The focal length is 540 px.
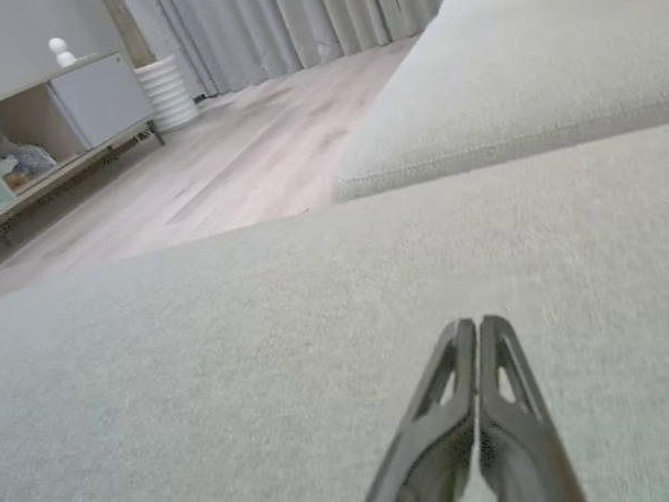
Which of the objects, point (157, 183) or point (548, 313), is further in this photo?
point (157, 183)

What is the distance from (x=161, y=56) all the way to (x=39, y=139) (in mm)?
1188

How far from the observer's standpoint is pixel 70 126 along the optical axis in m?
2.68

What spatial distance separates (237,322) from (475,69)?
0.49 meters

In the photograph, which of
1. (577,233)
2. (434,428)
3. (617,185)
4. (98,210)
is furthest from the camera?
(98,210)

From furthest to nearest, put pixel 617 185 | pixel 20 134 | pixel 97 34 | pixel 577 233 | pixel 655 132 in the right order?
pixel 97 34 → pixel 20 134 → pixel 655 132 → pixel 617 185 → pixel 577 233

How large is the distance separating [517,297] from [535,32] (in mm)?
629

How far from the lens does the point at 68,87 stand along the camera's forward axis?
2.69 meters

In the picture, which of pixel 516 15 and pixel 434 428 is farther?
pixel 516 15

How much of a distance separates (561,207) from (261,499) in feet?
0.66

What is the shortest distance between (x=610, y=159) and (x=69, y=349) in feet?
1.18

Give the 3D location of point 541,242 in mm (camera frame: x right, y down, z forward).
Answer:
(99, -5, 251)

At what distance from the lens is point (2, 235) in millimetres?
2586

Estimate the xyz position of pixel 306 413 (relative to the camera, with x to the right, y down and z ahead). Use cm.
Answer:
(-1.1, 6.5, 22.3)

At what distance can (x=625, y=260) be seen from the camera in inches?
8.42

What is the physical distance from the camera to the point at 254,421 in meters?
0.23

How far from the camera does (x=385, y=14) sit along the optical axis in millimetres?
3496

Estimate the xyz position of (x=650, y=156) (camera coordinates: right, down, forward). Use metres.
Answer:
(0.185, -0.058, 0.295)

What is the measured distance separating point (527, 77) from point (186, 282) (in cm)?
41.5

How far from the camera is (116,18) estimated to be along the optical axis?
3.26 metres

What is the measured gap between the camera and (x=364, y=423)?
0.20 metres

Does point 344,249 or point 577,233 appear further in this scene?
point 344,249

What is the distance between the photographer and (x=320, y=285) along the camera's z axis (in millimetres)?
310
